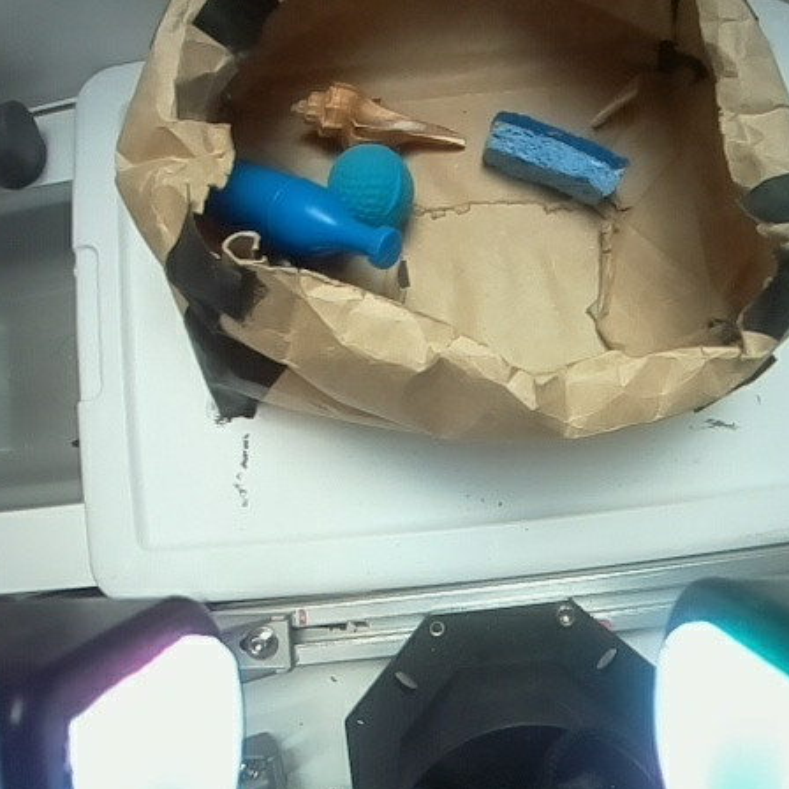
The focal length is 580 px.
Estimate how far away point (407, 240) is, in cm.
30.3
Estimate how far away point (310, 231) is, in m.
0.26
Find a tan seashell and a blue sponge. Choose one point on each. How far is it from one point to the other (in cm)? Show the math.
Tan seashell: at (368, 117), depth ≈ 29.0 cm
Blue sponge: at (553, 155), depth ≈ 27.8 cm
Difference in the image plane ≈ 9.5 cm
Depth difference = 29.0 - 27.8 = 1.2 cm
Total distance = √(difference in the image plane² + depth difference²) = √(9.5² + 1.2²) = 9.6 cm
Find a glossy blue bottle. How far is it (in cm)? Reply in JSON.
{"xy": [302, 215], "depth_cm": 25.7}
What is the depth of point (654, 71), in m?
0.29
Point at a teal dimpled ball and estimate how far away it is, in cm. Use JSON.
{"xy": [368, 180], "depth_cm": 27.2}
